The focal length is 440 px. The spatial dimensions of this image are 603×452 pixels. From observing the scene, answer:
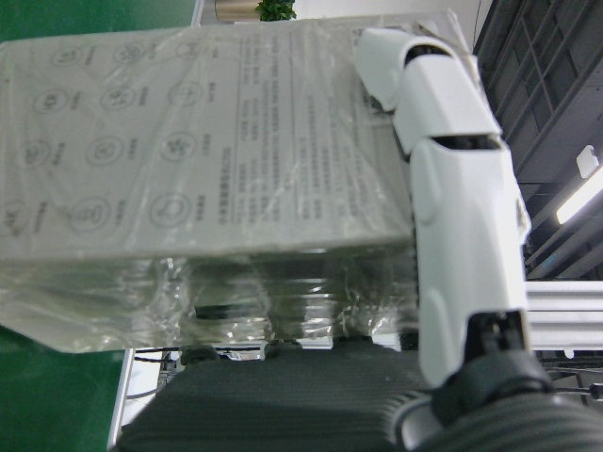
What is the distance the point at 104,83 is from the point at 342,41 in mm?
78

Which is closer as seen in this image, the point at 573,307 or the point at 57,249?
the point at 57,249

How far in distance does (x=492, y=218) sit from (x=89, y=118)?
0.119 metres

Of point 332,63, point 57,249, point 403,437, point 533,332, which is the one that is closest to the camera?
point 403,437

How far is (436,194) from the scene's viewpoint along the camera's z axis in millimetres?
84

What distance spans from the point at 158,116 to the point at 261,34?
45mm

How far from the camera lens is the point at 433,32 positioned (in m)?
0.139

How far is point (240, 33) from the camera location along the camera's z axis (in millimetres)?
147

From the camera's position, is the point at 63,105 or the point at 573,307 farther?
the point at 573,307

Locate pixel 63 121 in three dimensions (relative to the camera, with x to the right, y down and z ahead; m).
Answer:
(-0.074, -0.033, 0.135)

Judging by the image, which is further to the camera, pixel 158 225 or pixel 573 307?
pixel 573 307

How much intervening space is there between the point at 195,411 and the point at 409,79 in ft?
0.277

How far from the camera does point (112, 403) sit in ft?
0.806

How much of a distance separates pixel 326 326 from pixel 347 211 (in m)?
0.074

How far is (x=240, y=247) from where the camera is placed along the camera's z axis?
11.4cm

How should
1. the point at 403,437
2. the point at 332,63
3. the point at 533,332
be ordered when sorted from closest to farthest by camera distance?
the point at 403,437
the point at 332,63
the point at 533,332

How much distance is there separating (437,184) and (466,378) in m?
0.036

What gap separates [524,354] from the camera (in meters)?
0.077

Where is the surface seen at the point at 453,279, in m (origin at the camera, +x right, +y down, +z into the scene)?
(0.028, 0.009, 0.080)

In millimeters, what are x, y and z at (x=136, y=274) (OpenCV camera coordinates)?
(-48, 13, 125)

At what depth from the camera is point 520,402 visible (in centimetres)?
7.3

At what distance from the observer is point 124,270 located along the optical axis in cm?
12.3

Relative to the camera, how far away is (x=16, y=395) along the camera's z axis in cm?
16.2
